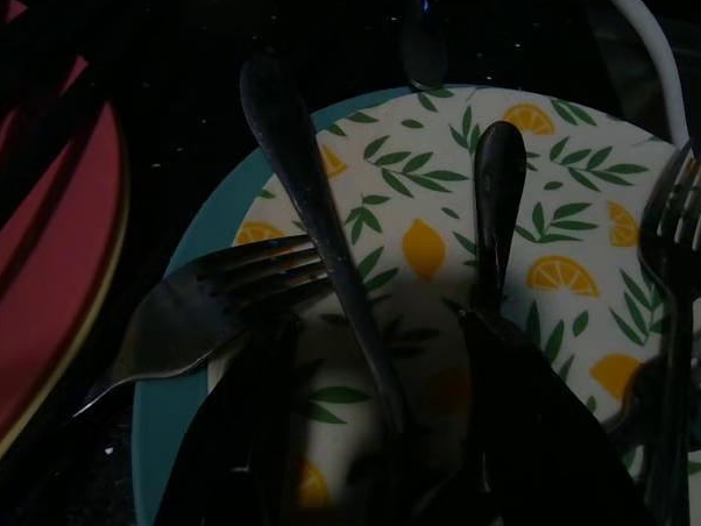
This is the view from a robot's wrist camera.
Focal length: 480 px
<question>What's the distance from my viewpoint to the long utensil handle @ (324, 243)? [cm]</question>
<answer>Close to 12.5cm.</answer>
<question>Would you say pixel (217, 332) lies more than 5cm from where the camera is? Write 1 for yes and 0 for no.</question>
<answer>1</answer>
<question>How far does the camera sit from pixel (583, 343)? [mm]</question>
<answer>I'd estimate 128mm.</answer>
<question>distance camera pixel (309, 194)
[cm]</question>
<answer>That's 13.1cm.</answer>
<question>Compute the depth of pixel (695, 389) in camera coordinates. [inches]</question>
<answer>4.8in or so.</answer>
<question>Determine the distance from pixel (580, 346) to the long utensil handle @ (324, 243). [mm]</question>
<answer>Roughly 74mm.</answer>
